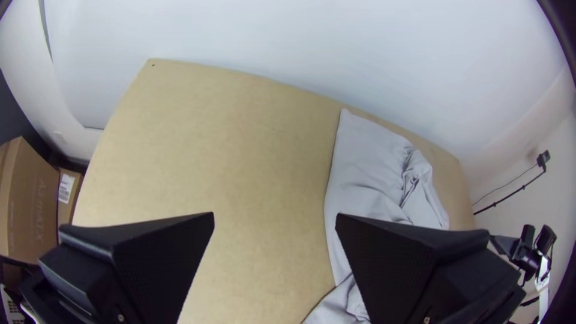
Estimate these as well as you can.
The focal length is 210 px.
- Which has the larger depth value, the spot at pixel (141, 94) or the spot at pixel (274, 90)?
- The spot at pixel (274, 90).
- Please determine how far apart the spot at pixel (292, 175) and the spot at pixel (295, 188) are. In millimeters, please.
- Around 23 millimetres.
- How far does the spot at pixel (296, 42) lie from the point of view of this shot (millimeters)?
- Around 380 millimetres.
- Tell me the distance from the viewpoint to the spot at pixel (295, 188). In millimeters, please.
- Around 343 millimetres.
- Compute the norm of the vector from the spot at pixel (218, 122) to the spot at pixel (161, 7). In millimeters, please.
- Around 279 millimetres.
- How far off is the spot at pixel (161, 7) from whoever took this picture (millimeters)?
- Around 274 millimetres.
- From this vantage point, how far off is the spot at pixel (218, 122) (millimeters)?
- Around 352 millimetres.
